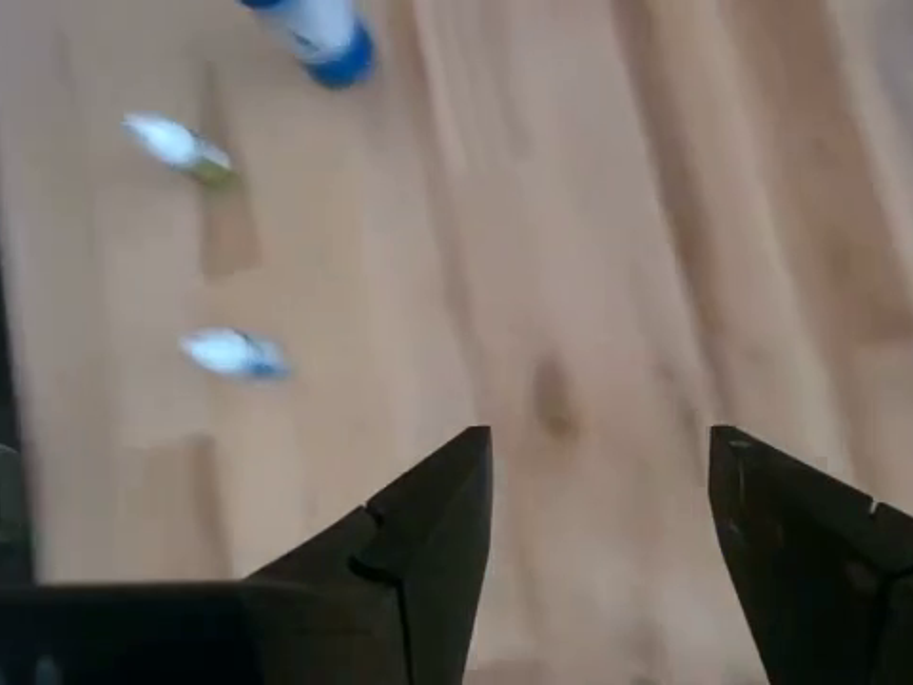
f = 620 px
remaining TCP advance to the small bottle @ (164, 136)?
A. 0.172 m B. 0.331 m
A.

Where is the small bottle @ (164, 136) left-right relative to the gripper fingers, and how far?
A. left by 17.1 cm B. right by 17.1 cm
A.

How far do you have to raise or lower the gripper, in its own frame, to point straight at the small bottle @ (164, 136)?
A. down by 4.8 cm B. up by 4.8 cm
B.

